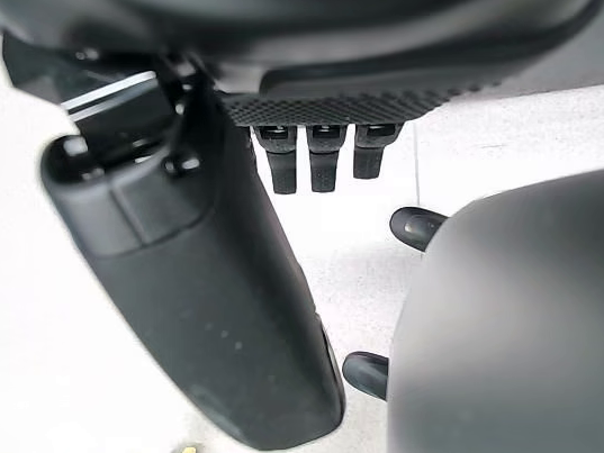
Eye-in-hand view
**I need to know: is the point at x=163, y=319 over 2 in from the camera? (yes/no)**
yes

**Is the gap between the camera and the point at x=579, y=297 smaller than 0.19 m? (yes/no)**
yes

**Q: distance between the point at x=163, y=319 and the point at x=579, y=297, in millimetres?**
That's roughly 163 mm.

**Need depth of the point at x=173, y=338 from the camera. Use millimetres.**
70 mm, roughly.

